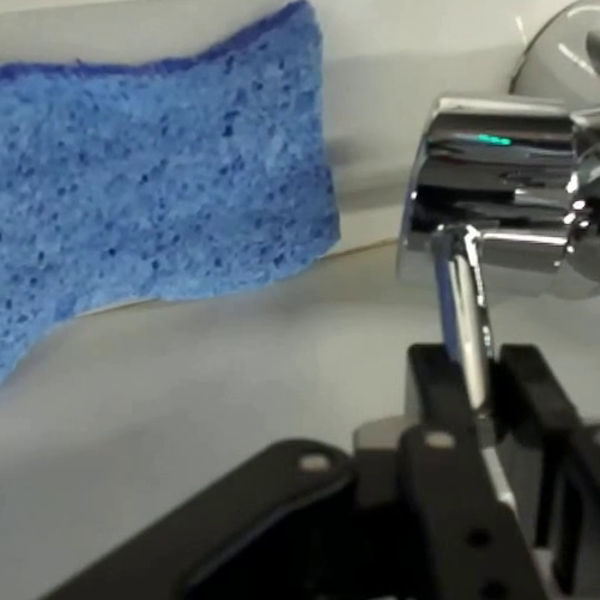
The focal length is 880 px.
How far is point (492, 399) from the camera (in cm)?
16.1
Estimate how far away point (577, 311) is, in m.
0.265
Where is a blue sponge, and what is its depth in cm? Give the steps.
Location: (78, 187)
Opposite edges: (71, 63), (162, 299)
Span in the image = √((162 - 71)² + (299 - 63)²) = 253 px
Actual span ≈ 6.3 cm
Distance from the camera = focal length × actual span / span in the image = 880 × 6.3 / 253 = 21.9 cm
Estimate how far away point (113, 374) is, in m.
0.231
